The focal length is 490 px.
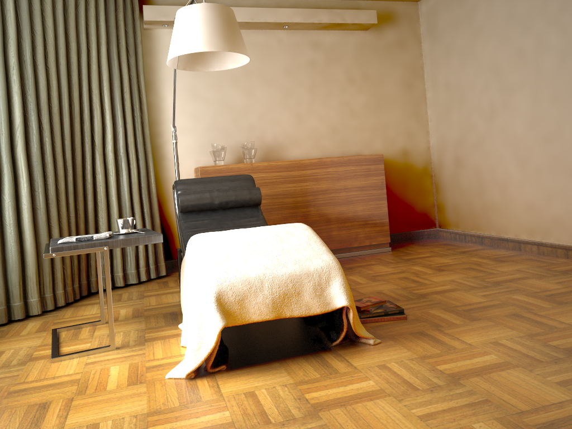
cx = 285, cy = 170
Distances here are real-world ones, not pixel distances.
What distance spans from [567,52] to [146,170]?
10.8 ft

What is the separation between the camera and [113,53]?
12.8 ft

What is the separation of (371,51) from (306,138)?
1142 mm

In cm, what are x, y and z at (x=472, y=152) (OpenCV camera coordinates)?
(171, -16, 452)

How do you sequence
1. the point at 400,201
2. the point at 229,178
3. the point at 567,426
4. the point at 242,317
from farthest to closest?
the point at 400,201 → the point at 229,178 → the point at 242,317 → the point at 567,426

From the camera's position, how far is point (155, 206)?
4112 millimetres

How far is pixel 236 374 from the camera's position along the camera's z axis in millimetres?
1930

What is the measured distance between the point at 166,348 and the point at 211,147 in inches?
85.4

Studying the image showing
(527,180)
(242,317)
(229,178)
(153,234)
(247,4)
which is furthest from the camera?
(247,4)

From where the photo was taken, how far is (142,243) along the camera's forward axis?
8.03ft

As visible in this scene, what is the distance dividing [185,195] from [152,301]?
2.43 ft

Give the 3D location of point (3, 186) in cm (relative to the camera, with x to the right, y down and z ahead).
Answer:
(-173, 10, 302)

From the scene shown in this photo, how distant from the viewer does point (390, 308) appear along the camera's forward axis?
252cm

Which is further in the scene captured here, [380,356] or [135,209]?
[135,209]

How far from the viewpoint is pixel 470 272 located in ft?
11.1

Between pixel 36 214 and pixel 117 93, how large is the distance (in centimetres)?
117

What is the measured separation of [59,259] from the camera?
3287 mm

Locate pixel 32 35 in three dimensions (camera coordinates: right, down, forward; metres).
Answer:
(-1.70, -0.90, 3.29)

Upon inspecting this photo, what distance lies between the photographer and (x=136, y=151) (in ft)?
13.3

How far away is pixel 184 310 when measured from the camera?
2.34 m

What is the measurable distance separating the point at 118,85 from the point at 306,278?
2.57 m

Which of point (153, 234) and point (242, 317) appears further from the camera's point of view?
point (153, 234)
